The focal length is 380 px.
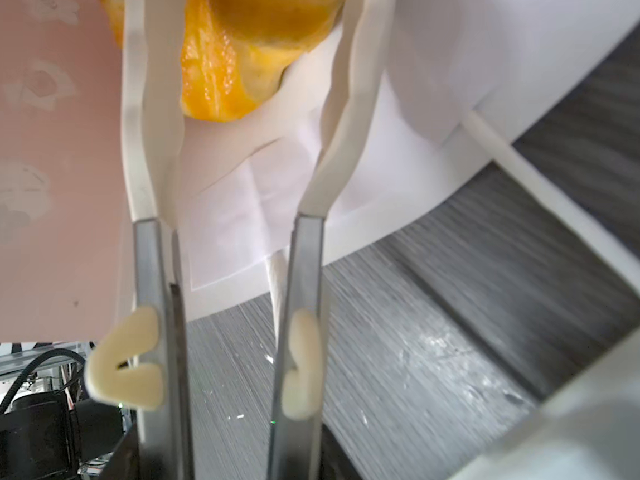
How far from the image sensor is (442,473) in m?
0.131

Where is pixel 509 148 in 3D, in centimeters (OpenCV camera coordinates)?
(4.5, -2.2, 10.7)

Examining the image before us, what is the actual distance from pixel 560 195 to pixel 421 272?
0.041 meters

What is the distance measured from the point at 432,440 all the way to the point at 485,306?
47 mm

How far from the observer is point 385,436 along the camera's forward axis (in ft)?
0.483

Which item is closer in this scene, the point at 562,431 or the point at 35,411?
the point at 562,431

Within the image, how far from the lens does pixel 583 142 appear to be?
0.316 ft

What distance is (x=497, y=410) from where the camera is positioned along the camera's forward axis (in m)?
0.117

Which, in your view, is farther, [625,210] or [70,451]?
[70,451]

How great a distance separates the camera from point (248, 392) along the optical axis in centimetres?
21.9

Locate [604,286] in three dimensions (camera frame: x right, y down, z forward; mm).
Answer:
(59, 9, 98)

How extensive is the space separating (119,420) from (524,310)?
1.466 feet

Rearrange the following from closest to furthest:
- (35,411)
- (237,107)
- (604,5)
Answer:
1. (604,5)
2. (237,107)
3. (35,411)

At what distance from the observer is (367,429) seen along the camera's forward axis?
0.153m

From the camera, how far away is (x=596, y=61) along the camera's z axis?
0.092m

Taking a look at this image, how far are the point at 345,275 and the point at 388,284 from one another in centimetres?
1.9

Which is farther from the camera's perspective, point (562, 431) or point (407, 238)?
point (407, 238)

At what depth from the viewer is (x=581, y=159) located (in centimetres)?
9.7

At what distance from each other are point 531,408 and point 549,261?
3.6 cm

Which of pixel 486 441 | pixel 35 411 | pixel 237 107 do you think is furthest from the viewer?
pixel 35 411

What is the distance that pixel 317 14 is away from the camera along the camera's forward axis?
0.114 metres

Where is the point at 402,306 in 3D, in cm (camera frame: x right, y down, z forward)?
(2.5, 2.0, 13.5)

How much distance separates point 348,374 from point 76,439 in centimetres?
37.8
